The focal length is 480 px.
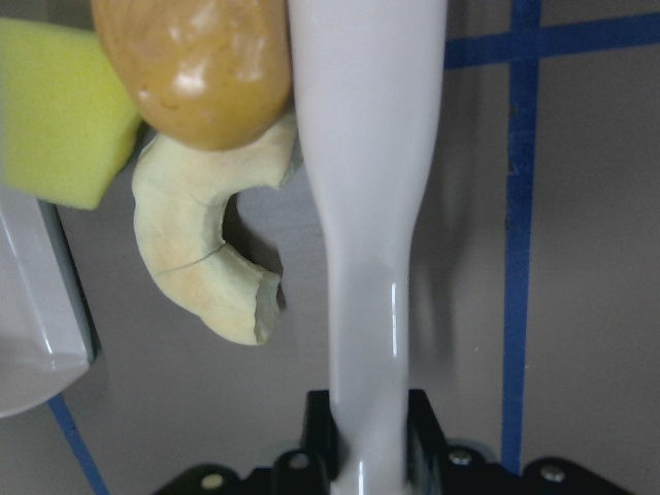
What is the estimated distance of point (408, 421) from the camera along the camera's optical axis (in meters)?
0.138

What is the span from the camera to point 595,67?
164 mm

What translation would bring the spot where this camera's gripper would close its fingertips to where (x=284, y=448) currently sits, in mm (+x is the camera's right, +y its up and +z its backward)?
(-38, -48, -93)

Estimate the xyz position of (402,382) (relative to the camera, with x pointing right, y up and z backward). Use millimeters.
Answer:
(18, -38, -132)

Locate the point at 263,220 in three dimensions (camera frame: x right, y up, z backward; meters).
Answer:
(-0.031, 0.010, -0.201)

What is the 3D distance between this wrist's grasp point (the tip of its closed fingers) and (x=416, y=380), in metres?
0.076

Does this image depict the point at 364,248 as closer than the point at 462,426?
Yes

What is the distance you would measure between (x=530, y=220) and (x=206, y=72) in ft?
0.444

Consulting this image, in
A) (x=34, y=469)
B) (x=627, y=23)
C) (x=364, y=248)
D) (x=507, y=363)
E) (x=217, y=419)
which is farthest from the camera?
(x=34, y=469)

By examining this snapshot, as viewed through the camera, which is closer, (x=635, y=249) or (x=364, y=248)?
(x=364, y=248)

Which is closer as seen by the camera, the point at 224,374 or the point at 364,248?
the point at 364,248

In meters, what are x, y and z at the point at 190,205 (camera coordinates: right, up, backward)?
(-0.054, 0.014, -0.176)

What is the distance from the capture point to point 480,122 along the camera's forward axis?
0.575 feet

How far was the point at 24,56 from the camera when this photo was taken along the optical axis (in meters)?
0.155

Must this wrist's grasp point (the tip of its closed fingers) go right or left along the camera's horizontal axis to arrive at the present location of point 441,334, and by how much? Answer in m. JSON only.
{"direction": "right", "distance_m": 0.037}

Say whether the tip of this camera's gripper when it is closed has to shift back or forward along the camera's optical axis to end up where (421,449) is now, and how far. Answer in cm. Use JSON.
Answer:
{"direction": "back", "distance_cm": 3.7}

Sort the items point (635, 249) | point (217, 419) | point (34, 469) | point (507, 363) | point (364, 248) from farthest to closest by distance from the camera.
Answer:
point (34, 469)
point (217, 419)
point (507, 363)
point (635, 249)
point (364, 248)

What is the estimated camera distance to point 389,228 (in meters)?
0.124

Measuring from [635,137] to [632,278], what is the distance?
0.060 meters

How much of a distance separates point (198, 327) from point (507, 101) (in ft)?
0.546

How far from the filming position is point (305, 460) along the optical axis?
11.1cm

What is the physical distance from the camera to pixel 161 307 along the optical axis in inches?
8.82

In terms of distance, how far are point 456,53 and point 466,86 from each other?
1.2cm

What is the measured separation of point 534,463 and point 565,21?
138 millimetres

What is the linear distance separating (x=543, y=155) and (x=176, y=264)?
0.483 feet

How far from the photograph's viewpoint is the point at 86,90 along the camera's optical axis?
0.160 meters

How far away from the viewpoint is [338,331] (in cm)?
13.0
